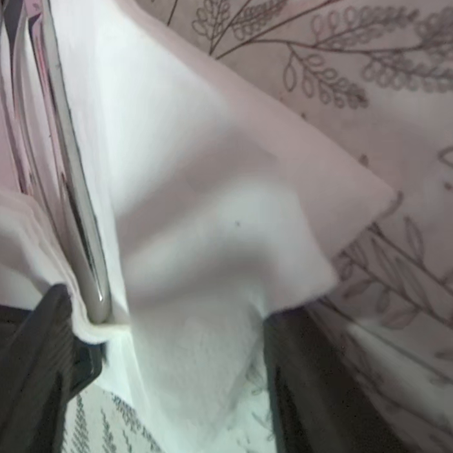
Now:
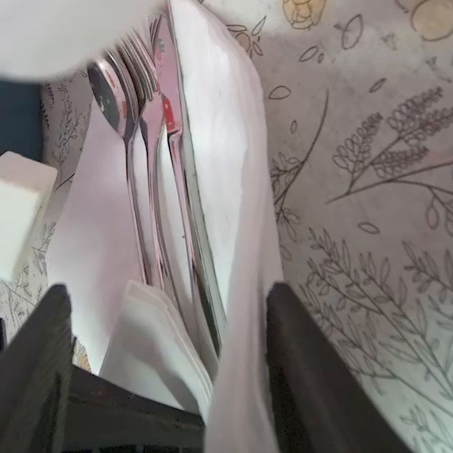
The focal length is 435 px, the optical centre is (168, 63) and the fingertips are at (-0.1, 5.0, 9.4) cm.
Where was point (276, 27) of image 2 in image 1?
out of view
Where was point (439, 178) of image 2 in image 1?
[298, 30]
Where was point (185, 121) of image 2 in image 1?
[46, 4]
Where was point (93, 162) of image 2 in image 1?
out of view
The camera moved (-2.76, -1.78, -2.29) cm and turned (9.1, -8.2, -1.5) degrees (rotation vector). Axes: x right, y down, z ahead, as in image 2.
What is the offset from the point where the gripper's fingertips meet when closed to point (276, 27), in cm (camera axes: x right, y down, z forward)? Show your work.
In image 1: out of view, so can't triangulate
Depth ≈ 14.5 cm
Right of the camera = (x − centre x) × depth ÷ focal length = (276 − 168) × 14.5 ÷ 435 = 3.6 cm
Down from the camera = (y − centre y) × depth ÷ focal length = (27 − 63) × 14.5 ÷ 435 = -1.2 cm
Offset = (right, down, depth) − fingertips = (3.6, -1.2, 14.5) − (-0.1, 5.0, 9.4) = (3.7, -6.2, 5.1) cm
Between the fingers? no
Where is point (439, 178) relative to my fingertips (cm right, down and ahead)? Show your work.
In image 1: (298, 30)
Lens distortion: small, but non-square pixels can throw off triangulation
Depth ≈ 10.5 cm
Right of the camera ≈ 6.6 cm
Down from the camera ≈ 2.6 cm
Offset = (right, down, depth) − fingertips = (6.6, 2.6, 10.5) − (-0.1, 5.0, 9.4) = (6.7, -2.4, 1.1) cm
Between the fingers? no
